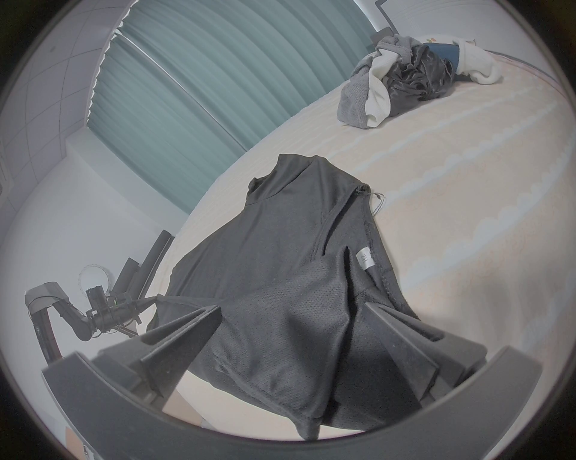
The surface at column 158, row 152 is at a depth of 162cm.
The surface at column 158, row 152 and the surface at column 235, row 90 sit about 141cm from each other.
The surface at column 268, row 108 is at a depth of 126cm.
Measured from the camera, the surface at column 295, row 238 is 18cm away.
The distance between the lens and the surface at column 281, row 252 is 18cm.
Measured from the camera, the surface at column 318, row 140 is 33cm away.
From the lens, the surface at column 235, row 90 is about 112cm away.
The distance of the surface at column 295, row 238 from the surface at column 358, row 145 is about 18cm.
